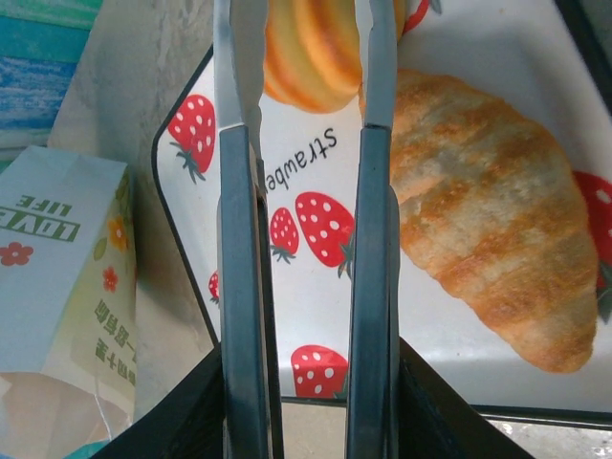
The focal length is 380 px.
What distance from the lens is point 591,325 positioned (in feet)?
0.43

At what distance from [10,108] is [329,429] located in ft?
2.45

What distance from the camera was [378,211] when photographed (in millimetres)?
80

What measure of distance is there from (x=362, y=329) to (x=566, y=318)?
0.316 ft

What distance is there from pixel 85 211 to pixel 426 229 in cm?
38.7

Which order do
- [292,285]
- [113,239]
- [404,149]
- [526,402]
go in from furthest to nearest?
[113,239] → [292,285] → [526,402] → [404,149]

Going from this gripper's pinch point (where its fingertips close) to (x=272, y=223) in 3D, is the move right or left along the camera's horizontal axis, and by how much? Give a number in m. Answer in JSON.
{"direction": "left", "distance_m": 0.027}

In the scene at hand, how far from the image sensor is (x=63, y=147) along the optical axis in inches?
27.75

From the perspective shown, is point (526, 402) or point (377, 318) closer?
point (377, 318)

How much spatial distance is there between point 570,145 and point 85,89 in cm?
59.9

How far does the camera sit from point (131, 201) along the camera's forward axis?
49.2 centimetres

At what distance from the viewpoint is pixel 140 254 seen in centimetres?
52.7

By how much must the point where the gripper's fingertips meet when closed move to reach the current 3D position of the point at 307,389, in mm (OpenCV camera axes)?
(0, 91, 190)

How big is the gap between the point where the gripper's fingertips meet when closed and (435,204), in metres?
0.07

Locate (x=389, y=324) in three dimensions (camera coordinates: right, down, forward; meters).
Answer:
(0.017, 0.020, 0.077)

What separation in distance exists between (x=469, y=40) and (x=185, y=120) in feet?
0.81

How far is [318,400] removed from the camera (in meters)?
0.27

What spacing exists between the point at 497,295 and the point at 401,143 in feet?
0.22

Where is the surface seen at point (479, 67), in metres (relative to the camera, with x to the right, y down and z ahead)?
(0.072, -0.066, 0.154)

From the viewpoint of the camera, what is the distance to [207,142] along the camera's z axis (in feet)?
1.05

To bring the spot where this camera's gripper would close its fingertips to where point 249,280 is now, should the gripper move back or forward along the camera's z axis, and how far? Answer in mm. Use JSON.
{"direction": "back", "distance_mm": 18}

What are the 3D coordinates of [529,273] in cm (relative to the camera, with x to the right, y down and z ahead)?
(7.7, 1.6, 12.8)

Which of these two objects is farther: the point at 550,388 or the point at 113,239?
the point at 113,239

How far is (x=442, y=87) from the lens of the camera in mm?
145

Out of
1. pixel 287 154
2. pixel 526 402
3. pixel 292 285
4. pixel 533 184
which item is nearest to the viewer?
pixel 533 184

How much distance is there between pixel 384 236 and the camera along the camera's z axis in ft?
0.26

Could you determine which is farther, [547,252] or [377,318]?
[547,252]
